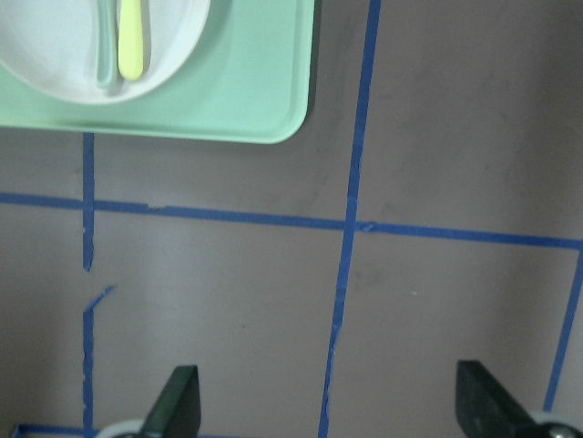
Question: Which way and how far, horizontally and vertically, to line the fingers up with the plate seen at (47, 36)? A rough figure will do.
Answer: 22 cm to the left and 19 cm up

Question: Is the tray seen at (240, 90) left or right of the gripper, and by how much? A rough figure will do.
Answer: 6 cm to the left

Question: What's the remaining forward stroke to the plate seen at (47, 36)? A rough figure will do.
Answer: approx. 21 cm

Question: image from the wrist: is it up or down to get on the tray
Answer: up

Question: Would a 9.9 cm advance of the TCP along its approach vector fall short of the tray?
Answer: yes

